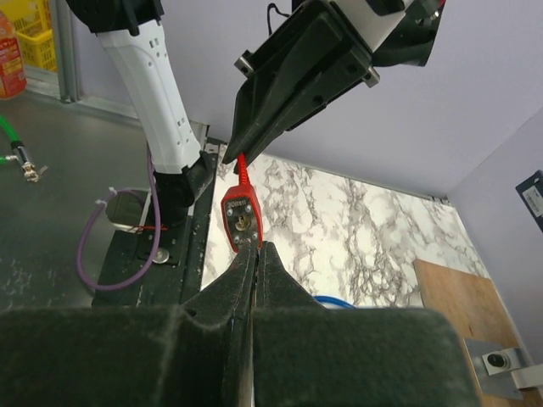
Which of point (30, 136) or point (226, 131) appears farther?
point (226, 131)

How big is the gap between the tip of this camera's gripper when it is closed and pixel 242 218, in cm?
3.5

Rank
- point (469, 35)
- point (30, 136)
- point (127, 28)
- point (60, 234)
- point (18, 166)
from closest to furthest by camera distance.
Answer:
1. point (127, 28)
2. point (60, 234)
3. point (18, 166)
4. point (30, 136)
5. point (469, 35)

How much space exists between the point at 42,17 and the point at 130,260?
170.4 centimetres

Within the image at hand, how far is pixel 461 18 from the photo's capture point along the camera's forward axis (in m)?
0.642

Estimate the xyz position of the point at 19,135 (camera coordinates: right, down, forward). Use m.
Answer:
(-0.467, -0.129, 0.606)

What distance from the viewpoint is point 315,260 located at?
2.188 ft

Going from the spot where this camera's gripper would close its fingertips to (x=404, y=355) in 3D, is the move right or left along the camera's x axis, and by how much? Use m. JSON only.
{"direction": "right", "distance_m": 0.018}

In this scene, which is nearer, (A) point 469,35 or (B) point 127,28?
(B) point 127,28

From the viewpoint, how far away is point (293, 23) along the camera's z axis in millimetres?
234

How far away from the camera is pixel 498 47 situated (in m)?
0.687

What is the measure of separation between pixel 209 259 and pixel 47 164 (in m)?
0.338

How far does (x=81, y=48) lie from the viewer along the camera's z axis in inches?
25.78

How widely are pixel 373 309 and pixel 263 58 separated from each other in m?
0.273

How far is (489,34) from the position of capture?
26.21 inches

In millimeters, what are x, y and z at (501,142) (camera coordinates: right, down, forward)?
(606, -167, 879)

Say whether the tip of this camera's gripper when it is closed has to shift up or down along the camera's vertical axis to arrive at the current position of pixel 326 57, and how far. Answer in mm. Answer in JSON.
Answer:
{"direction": "up", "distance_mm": 124}

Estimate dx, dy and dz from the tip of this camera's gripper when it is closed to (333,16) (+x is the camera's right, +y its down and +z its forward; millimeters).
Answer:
(45, -145, 70)

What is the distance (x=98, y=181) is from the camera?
0.602 metres

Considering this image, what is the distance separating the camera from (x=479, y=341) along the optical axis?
661 mm

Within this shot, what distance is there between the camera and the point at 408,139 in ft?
2.832

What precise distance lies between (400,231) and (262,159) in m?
0.382

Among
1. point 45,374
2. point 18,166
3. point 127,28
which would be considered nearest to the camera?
point 45,374

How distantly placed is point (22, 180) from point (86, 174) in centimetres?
9.5

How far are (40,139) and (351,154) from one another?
27.70 inches

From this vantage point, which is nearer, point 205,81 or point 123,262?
point 123,262

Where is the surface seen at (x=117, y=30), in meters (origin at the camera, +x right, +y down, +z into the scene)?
(-0.172, -0.192, 0.363)
